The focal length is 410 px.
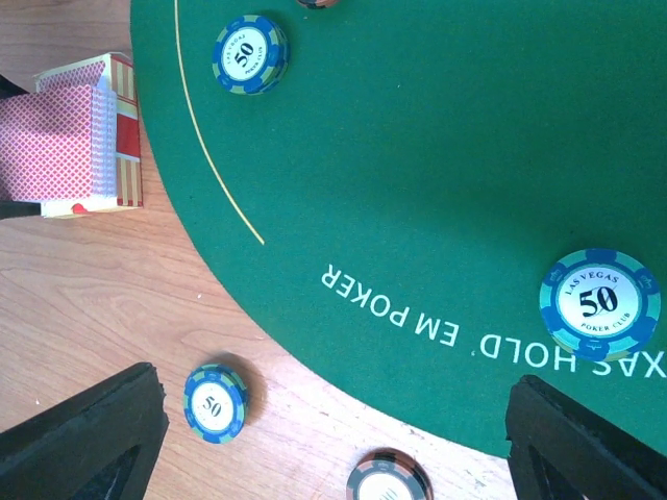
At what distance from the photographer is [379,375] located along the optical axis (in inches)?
7.82

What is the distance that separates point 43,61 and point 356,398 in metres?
0.311

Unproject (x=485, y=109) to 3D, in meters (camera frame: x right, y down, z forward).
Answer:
(0.067, -0.062, 0.180)

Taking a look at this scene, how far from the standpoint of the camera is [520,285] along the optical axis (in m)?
0.176

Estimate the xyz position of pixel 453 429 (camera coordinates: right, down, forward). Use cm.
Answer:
(5.5, 8.3, 18.6)

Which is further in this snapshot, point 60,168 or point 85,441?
point 60,168

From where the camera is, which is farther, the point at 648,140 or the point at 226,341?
the point at 226,341

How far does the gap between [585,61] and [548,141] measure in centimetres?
3.4

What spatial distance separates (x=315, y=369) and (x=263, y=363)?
0.032 metres

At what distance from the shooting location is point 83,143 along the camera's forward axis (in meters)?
0.227

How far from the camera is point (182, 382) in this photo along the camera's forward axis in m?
0.244

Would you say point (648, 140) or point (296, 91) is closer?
point (648, 140)

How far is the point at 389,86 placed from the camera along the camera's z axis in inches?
7.70

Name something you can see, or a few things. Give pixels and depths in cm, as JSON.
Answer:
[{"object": "deck", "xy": [65, 145], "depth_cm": 23.0}, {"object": "dark chip", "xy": [388, 481], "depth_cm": 19.3}]

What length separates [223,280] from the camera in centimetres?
23.1

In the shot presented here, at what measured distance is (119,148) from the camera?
0.789ft

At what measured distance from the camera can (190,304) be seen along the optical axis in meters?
0.242

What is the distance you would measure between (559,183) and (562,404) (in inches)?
4.87
